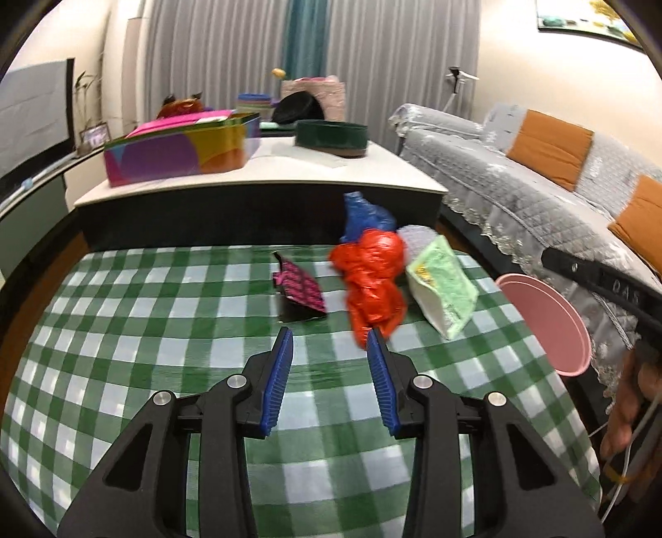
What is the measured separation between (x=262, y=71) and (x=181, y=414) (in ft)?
7.149

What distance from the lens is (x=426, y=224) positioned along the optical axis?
14.16 inches

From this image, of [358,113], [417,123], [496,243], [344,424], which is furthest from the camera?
[358,113]

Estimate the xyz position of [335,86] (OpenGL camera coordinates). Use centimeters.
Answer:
(1.5, 60.2, -67.8)

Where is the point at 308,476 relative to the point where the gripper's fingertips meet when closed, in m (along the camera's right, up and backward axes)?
(-0.015, -0.109, -0.003)

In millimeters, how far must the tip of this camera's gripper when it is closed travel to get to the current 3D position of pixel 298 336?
113

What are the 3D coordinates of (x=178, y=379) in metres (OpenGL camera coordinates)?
(-0.133, -0.096, -0.178)

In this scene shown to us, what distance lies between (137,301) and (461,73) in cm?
240.5

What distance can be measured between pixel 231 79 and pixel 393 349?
2.169m

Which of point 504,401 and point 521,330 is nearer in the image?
point 504,401

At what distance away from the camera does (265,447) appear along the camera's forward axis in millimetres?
148

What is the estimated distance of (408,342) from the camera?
0.240 meters

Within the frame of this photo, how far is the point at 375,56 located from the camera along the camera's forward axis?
1.514 m

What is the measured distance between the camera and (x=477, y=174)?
34.05 inches

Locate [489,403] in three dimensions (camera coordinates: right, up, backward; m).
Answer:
(0.050, -0.042, -0.061)

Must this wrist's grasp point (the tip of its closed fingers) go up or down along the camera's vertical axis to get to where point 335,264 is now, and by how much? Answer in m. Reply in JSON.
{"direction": "up", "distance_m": 0.041}

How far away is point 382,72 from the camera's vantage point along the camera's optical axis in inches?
63.35

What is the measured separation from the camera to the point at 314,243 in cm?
35.4

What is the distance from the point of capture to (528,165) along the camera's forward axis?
1011 mm

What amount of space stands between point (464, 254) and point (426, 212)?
110 mm

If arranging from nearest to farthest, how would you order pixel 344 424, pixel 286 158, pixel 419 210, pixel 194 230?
pixel 344 424, pixel 194 230, pixel 419 210, pixel 286 158

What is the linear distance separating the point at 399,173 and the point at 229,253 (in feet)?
0.918

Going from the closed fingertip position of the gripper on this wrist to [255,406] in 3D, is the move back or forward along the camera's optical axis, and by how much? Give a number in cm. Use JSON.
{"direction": "back", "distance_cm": 6.3}

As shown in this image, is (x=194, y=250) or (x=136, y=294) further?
(x=194, y=250)

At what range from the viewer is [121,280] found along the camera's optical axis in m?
0.261

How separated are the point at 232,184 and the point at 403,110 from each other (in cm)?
165.0

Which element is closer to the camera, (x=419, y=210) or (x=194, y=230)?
(x=194, y=230)
